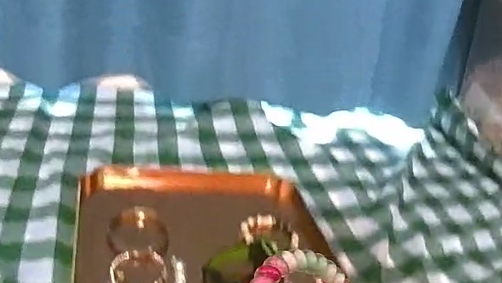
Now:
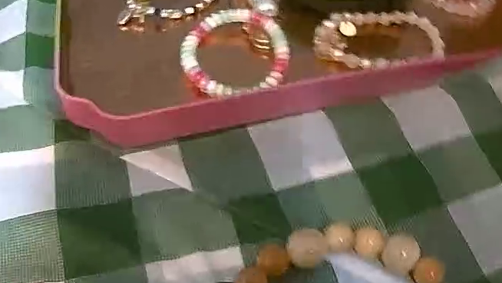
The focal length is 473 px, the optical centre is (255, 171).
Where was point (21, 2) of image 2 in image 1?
[49, 260]
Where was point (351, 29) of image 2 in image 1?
out of view
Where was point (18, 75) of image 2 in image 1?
out of view
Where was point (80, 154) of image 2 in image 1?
out of view
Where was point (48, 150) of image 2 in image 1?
out of view
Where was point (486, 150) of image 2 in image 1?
out of view
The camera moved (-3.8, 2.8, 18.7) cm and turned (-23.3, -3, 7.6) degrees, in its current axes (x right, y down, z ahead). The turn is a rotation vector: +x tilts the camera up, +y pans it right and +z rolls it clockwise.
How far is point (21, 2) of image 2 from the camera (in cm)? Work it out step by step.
In image 1: (49, 260)
Lens distortion: too large to triangulate
Estimated depth ≈ 21.8 cm
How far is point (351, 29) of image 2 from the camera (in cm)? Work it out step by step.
In image 1: out of view, so can't triangulate
Estimated depth ≈ 22.0 cm
